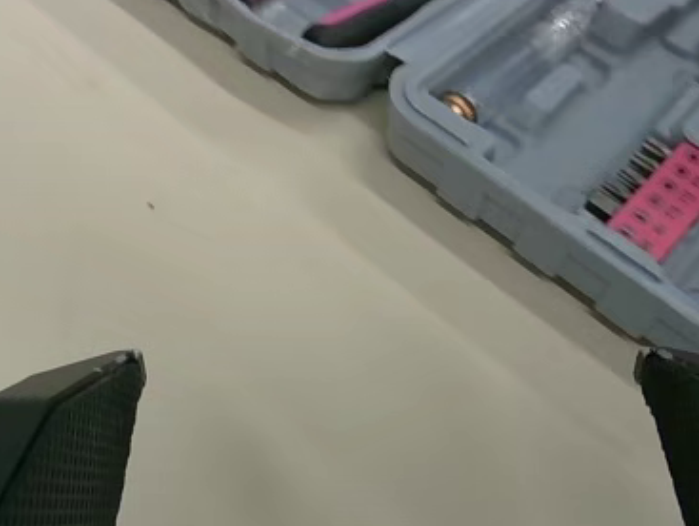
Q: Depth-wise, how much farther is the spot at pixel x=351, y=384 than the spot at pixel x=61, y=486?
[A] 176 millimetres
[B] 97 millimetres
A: [B]
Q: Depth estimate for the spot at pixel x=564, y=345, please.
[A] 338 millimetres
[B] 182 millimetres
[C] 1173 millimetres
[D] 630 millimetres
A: [B]
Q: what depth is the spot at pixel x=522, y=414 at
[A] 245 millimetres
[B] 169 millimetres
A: [B]
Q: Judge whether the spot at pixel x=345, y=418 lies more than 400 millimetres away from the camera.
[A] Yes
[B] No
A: [B]
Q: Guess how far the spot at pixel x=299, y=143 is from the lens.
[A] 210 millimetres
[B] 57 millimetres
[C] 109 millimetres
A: [A]
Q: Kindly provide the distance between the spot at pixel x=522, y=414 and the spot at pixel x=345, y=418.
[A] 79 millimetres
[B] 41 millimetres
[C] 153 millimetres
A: [B]
